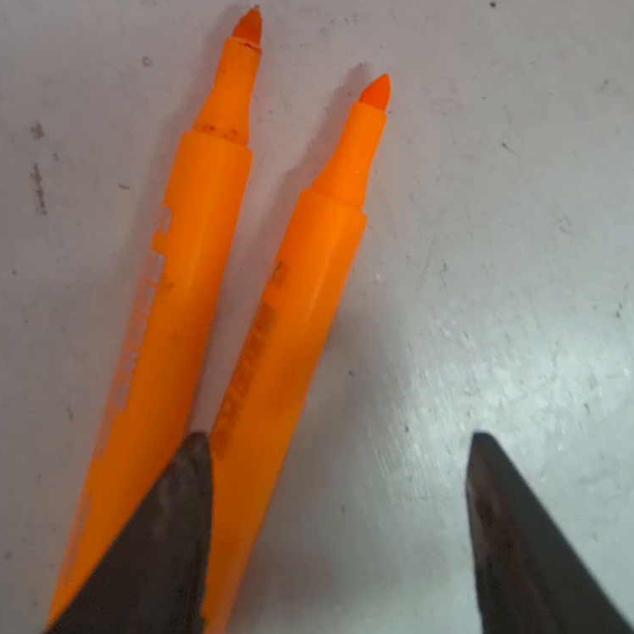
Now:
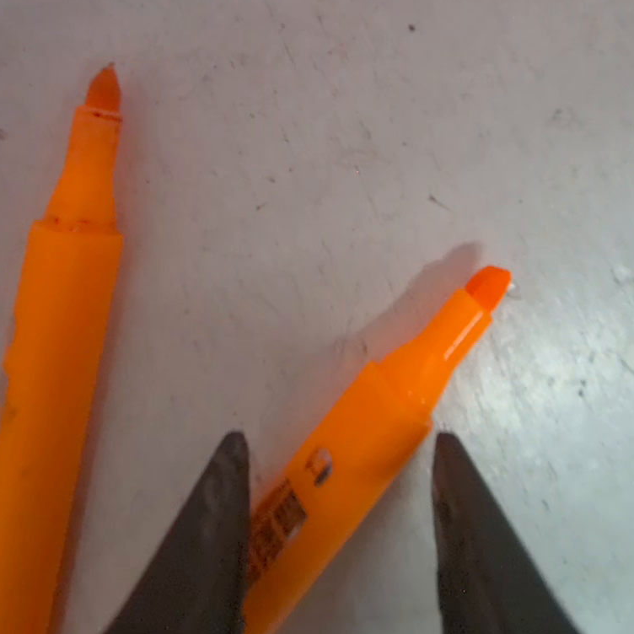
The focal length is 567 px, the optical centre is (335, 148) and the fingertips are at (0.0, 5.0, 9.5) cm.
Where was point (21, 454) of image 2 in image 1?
[173, 321]
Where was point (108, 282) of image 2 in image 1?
[244, 187]
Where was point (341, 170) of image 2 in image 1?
[431, 116]
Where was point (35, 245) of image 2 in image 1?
[189, 148]
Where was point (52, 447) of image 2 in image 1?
[196, 319]
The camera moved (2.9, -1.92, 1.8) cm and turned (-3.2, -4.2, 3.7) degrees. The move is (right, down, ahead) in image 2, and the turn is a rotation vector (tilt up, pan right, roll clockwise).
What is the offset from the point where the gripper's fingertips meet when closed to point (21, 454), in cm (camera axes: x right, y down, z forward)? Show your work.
Match in image 1: (173, 321)
Lens distortion: small
Without the rotation = (173, 321) rotated by (3.2, 4.2, -3.7) degrees = (229, 293)
Shift in x = 229 - 21 = 208 px
Pixels from centre = 229 - 335 = -106 px
Depth = (focal length * move right - pixels from centre * move ahead) / shift = (567 * 2.9 - (-106) * 1.8) / 208 = (1644.3 - (-190.8)) / 208 = 1835.1 / 208 = 8.8 cm
Right of the camera ~ -4.9 cm
Down from the camera ~ 4.5 cm
From the fingertips = (right, down, depth) - fingertips = (-4.9, 4.5, 8.8) - (0.0, 5.0, 9.5) = (-4.9, -0.5, -0.7) cm
Is that point where the fingertips would close? maybe
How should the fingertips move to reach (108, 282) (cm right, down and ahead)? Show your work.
Match in image 1: (244, 187)
Lens distortion: small
Without the rotation = (244, 187) rotated by (3.2, 4.2, -3.7) degrees = (288, 159)
Shift in x = 288 - 108 = 180 px
Pixels from centre = 288 - 335 = -47 px
Depth = (focal length * move right - pixels from centre * move ahead) / shift = (567 * 2.9 - (-47) * 1.8) / 180 = (1644.3 - (-84.6)) / 180 = 1728.9 / 180 = 9.6 cm
Right of the camera ~ -3.8 cm
Down from the camera ~ 2.1 cm
From the fingertips = (right, down, depth) - fingertips = (-3.8, 2.1, 9.6) - (0.0, 5.0, 9.5) = (-3.8, -2.9, 0.1) cm
Is that point where the fingertips would close? no
